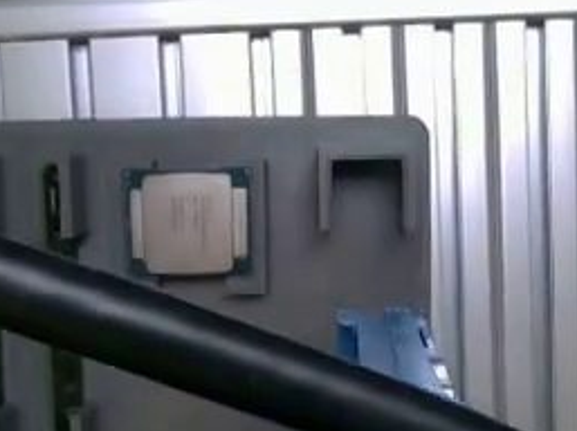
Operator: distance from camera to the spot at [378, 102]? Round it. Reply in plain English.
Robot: The depth is 15 inches.
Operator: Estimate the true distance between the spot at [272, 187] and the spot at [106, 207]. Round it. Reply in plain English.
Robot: I get 3 inches.
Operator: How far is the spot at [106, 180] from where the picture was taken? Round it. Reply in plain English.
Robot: I'd say 15 inches.
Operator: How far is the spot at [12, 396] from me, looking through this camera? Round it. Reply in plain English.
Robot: It's 15 inches away.
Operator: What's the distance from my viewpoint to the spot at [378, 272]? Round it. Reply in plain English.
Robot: Roughly 15 inches from the viewpoint.
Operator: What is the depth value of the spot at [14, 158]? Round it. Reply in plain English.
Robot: Depth: 15 inches.
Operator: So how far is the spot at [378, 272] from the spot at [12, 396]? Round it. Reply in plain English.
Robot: It comes to 7 inches.
